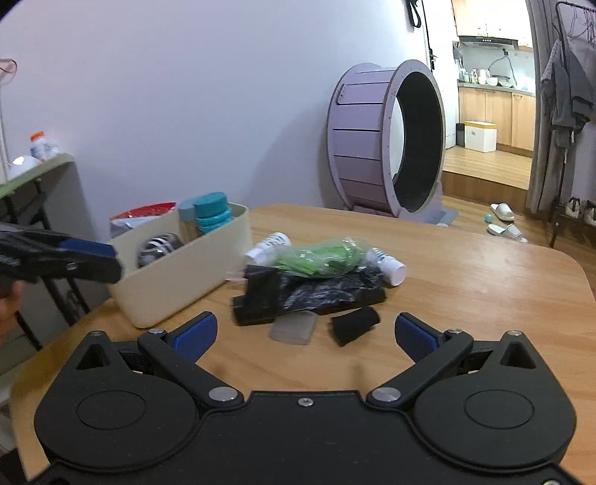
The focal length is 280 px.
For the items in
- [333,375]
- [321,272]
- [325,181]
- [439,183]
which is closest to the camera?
[333,375]

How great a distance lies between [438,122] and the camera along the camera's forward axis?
4.564 feet

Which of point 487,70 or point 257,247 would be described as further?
point 487,70

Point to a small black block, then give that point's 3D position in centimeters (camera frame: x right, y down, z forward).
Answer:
(354, 325), at (4.2, 6.6, 23.0)

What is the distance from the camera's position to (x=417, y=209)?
4.622 feet

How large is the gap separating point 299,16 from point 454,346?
138.3 centimetres

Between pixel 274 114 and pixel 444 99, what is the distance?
224.4 centimetres

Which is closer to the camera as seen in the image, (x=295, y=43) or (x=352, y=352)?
(x=352, y=352)

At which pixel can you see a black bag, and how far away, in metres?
(317, 291), 0.259 metres

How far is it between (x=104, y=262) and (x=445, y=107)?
3.11m

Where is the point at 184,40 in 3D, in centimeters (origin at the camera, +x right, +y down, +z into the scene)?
(-40.8, -70.0, 68.0)

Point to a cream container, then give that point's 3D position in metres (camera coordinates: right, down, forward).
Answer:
(186, 276), at (-0.127, 0.030, 0.279)

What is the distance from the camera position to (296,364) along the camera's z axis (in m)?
0.21

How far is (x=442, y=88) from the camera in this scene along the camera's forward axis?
7.290ft

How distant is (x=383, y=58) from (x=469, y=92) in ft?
6.38

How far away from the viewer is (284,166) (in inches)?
46.14

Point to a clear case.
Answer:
(294, 328)

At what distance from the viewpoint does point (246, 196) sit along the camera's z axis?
1.08 metres

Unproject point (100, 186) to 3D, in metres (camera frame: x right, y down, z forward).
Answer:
(-0.624, -0.187, 0.667)

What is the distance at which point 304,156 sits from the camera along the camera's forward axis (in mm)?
1237

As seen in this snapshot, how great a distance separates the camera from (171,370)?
68 millimetres
